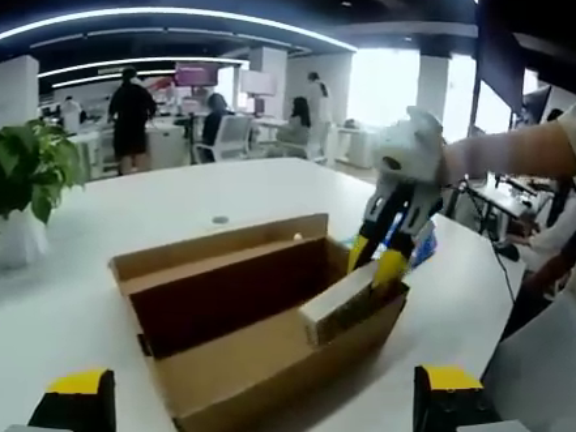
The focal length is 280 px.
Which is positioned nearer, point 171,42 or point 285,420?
point 285,420

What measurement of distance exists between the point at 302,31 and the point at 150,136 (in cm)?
361.9

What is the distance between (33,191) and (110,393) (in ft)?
1.464

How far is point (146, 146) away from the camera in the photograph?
255.9cm

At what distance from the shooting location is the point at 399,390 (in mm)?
258

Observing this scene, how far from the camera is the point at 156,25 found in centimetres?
371.7

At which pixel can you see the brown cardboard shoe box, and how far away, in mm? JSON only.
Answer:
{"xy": [229, 396], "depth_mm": 161}

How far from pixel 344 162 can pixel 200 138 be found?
2.955m

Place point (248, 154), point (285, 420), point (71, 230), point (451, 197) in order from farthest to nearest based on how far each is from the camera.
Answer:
point (248, 154) > point (451, 197) > point (71, 230) > point (285, 420)

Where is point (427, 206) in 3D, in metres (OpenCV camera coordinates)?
(0.152, -0.013, 0.273)

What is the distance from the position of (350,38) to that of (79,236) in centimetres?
587.1

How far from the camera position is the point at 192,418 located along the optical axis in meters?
0.144

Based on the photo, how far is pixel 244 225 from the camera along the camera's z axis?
2.050ft

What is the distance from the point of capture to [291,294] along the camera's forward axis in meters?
0.394

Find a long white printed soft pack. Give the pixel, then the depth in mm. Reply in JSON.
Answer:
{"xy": [341, 307], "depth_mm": 267}

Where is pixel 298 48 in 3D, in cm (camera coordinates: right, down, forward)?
(31.7, -390.7, 558.5)

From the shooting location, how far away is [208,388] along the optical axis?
0.241m

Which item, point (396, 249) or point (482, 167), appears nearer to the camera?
point (396, 249)

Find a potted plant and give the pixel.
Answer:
(7,180)

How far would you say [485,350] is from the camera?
312 mm
